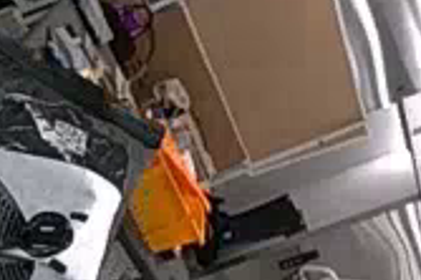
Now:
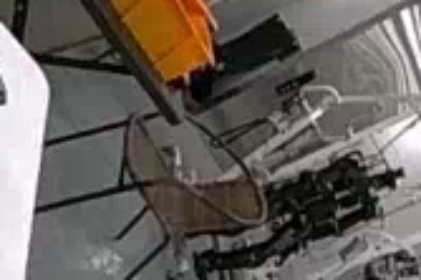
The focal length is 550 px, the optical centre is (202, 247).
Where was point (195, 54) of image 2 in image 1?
[186, 232]
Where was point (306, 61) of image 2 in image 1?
[312, 240]
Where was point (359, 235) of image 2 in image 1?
out of view
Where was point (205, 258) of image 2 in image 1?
out of view
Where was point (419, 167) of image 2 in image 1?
out of view
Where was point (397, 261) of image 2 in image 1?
out of view
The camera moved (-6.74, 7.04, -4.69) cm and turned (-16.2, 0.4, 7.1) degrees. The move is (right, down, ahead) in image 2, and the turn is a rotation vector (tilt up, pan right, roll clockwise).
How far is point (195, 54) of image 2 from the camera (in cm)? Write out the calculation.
Match in image 1: (186, 232)
Lens distortion: small
Corrected for the turn = (186, 232) rotated by (16.2, -0.4, -7.1) degrees = (169, 74)
Parallax in x = 169 - 195 = -26 px
Pixels from centre = 169 - 202 = -33 px
Depth = (focal length * move right - pixels from centre * move ahead) / parallax = (550 * (-6.74) - (-33) * (-4.69)) / (-26) = (-3707 - 154.77) / (-26) = -3861.77 / (-26) = 148.5 cm
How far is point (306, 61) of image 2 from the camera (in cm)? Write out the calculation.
Match in image 1: (312, 240)
Lens distortion: small
Corrected for the turn = (312, 240) rotated by (16.2, -0.4, -7.1) degrees = (301, 66)
Parallax in x = 301 - 306 = -5 px, too small to triangulate
Depth ≈ 495.3 cm
